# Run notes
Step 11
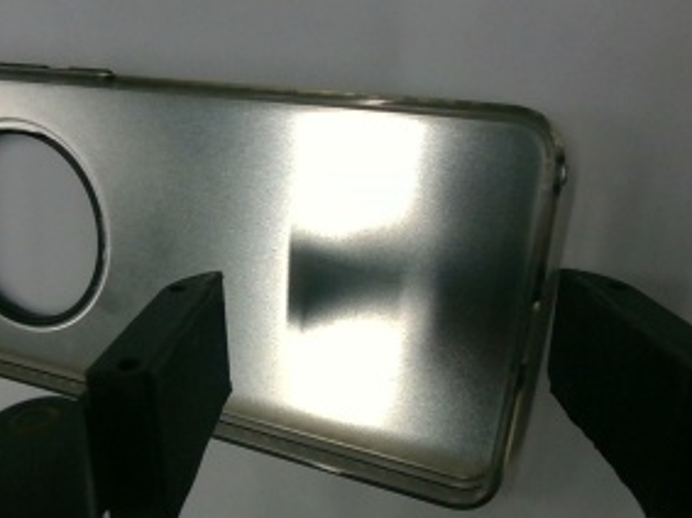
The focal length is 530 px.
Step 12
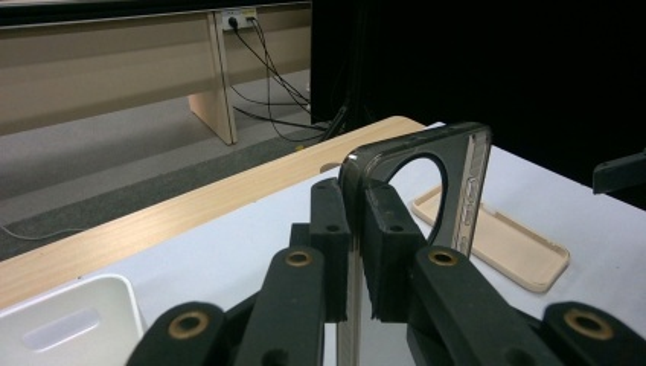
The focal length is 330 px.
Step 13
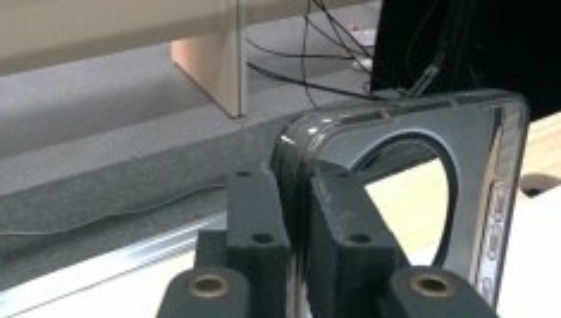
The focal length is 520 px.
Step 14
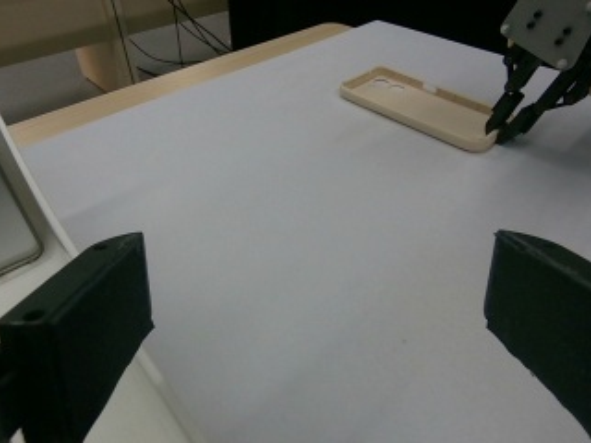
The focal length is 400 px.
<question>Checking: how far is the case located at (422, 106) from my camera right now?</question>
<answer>Approximately 426 mm.</answer>
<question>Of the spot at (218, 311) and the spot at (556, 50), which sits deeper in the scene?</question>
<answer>The spot at (556, 50).</answer>
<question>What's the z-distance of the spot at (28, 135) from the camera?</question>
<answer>Approximately 415 mm.</answer>
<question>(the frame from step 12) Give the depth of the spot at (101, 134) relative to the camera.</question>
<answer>Approximately 1945 mm.</answer>
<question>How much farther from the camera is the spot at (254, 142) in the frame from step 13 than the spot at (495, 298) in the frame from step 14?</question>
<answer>1660 mm.</answer>
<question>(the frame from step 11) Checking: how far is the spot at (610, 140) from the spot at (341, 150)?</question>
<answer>Approximately 51 mm.</answer>
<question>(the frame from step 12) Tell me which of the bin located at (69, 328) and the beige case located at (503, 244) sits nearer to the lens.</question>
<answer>The bin.</answer>
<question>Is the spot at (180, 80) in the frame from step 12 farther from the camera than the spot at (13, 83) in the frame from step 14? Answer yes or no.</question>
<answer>No.</answer>
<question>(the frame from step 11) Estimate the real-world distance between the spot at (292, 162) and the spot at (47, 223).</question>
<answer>Approximately 76 mm.</answer>
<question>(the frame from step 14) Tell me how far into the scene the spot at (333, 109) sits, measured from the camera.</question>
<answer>Approximately 421 mm.</answer>
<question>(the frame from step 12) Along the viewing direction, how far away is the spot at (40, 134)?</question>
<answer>Approximately 1928 mm.</answer>
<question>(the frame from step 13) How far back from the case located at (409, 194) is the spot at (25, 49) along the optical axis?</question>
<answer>Approximately 908 mm.</answer>
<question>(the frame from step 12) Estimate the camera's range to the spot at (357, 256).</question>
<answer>Approximately 99 mm.</answer>
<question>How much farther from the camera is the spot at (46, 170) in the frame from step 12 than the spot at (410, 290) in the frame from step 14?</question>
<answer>1401 mm.</answer>
